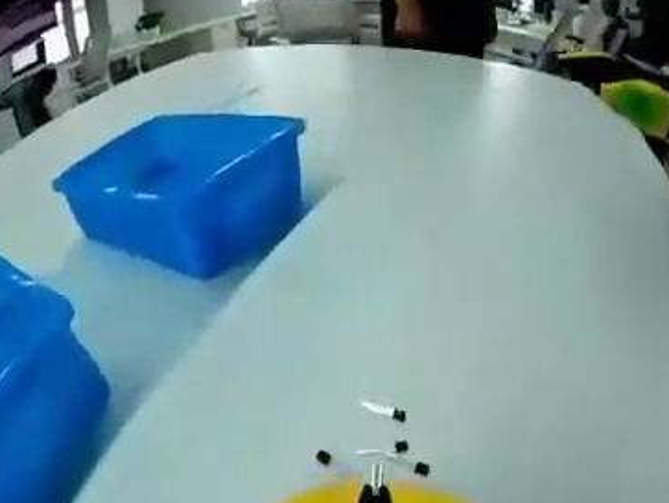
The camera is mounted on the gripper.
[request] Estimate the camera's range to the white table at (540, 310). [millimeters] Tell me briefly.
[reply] About 184 millimetres from the camera.
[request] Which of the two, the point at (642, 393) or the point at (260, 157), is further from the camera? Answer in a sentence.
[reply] The point at (260, 157), it's more distant.
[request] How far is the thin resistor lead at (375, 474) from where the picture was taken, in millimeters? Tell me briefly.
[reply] Approximately 121 millimetres.
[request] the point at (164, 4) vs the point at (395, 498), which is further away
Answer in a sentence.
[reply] My answer is the point at (164, 4).
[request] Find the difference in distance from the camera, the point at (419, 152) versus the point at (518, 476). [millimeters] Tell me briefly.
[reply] Around 218 millimetres deeper.
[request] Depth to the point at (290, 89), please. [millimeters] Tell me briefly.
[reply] Looks like 538 millimetres.
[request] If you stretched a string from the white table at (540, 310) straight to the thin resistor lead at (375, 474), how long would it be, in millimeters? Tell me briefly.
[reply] Looks like 125 millimetres.
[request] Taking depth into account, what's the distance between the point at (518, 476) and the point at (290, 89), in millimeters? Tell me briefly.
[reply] 550 millimetres or so.
